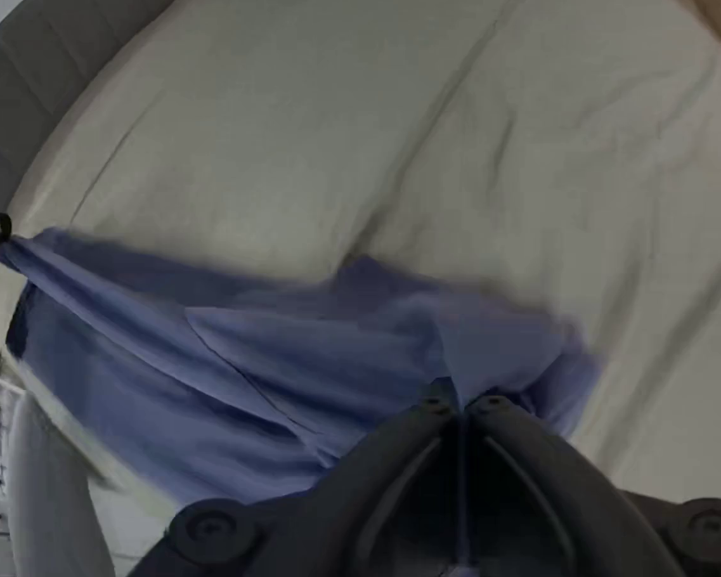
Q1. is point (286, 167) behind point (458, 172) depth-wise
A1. Yes

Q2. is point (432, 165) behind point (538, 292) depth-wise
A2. Yes

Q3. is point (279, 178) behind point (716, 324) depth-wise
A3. Yes

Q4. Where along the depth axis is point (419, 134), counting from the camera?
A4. 12 inches

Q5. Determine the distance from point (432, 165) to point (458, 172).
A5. 1 inch

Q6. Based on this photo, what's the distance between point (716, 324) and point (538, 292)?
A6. 6 inches

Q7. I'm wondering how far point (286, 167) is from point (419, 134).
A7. 5 inches

